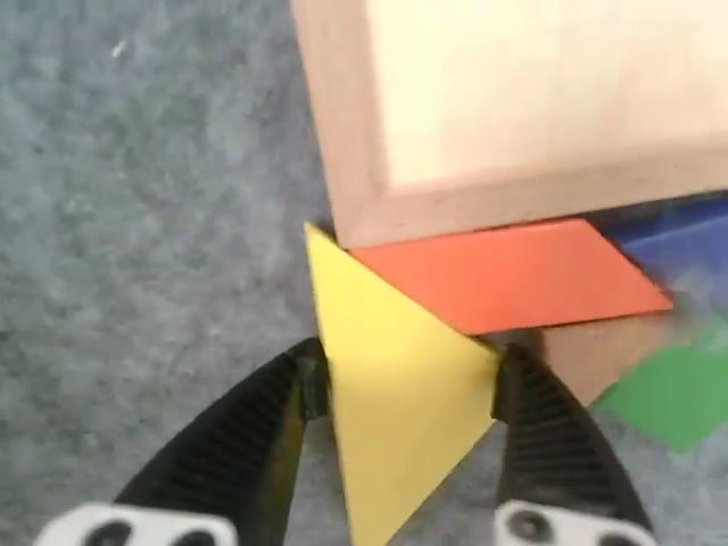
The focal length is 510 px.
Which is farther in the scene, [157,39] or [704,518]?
[704,518]

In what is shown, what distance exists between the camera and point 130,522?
0.07 meters

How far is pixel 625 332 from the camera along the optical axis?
4.76 inches

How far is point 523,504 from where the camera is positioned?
77mm

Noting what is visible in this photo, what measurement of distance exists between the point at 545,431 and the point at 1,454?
0.422 feet

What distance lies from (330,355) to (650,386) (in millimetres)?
80

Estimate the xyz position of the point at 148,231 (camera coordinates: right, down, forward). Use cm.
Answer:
(-4.6, -0.9, 10.6)

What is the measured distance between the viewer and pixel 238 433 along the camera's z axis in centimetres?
9.2

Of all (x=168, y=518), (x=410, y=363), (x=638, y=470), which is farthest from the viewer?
(x=638, y=470)

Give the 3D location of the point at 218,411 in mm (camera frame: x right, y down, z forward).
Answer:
(-29, 26, 96)

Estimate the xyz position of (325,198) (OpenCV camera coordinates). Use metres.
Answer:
(-0.010, -0.015, 0.105)

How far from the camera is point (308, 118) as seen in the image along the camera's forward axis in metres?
0.10

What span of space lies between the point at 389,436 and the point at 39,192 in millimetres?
94

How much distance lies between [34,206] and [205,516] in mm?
70

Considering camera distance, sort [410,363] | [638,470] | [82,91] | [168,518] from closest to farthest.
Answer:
1. [168,518]
2. [82,91]
3. [410,363]
4. [638,470]

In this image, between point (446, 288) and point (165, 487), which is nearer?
point (165, 487)

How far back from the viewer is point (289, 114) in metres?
0.10

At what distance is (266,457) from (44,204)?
6.6 centimetres

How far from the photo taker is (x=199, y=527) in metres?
0.07

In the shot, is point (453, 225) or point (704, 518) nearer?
point (453, 225)

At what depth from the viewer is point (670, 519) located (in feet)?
0.52

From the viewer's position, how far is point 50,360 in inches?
4.58

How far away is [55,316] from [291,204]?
0.06 metres
